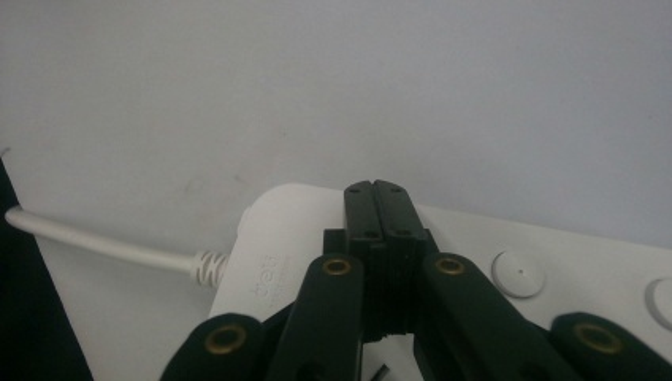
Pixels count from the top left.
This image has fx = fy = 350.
Operator: Say whether point [37, 29] is located less than 40 cm from the camera that shot this. Answer yes or no.
Robot: Yes.
Operator: Say whether the round button located at [519, 275] is located less than 20 cm from the camera that shot this. Answer yes or no.
Robot: Yes.
Operator: Say whether the power strip located at [278, 245] is located less than 26 cm from the camera that shot this. Answer yes or no.
Robot: Yes.
